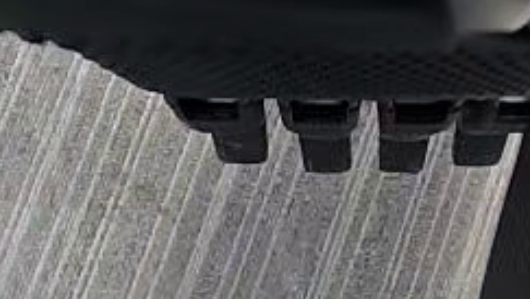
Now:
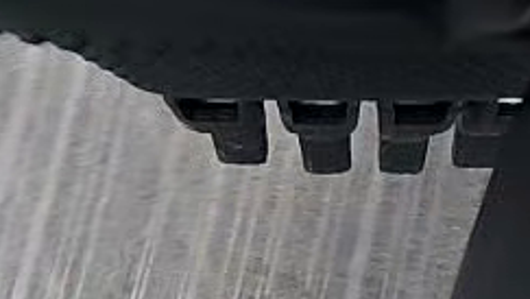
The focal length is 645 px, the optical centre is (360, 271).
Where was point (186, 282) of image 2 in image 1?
[32, 178]
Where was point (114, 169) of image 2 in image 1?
out of view
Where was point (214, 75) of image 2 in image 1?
on the gripper
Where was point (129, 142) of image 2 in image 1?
out of view
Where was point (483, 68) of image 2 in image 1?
on the gripper
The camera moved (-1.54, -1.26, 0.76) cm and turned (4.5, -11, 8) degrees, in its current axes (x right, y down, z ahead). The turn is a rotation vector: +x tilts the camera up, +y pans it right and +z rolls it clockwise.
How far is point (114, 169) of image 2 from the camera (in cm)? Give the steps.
Same point in image 1: out of view, so can't triangulate
Estimated depth ≈ 62.4 cm
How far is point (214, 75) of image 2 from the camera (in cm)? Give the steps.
Same point in image 1: it moves with the camera, so can't triangulate
Estimated depth ≈ 7.1 cm
